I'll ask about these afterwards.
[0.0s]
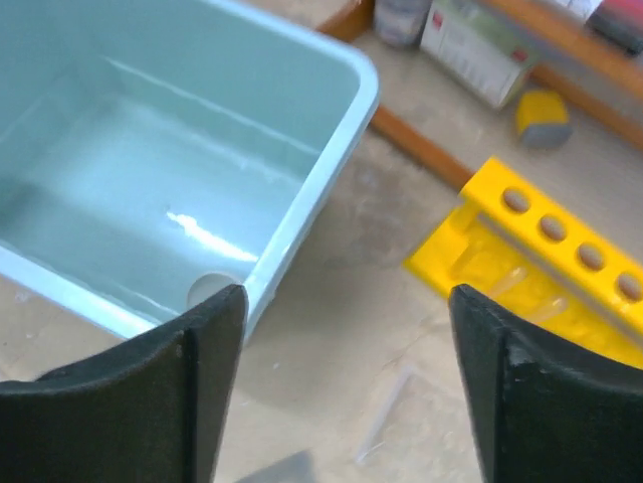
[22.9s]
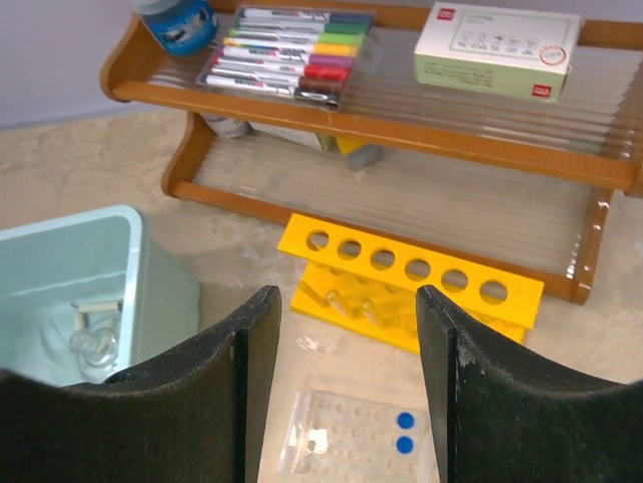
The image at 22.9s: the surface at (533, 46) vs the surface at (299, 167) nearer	surface at (533, 46)
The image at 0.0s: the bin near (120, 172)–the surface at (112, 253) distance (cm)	8
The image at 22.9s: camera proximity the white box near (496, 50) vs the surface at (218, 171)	white box near (496, 50)
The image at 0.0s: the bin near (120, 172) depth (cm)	40
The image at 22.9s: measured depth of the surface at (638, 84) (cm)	30
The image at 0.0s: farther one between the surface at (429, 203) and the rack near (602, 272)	surface at (429, 203)
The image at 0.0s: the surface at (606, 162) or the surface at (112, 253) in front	surface at (112, 253)
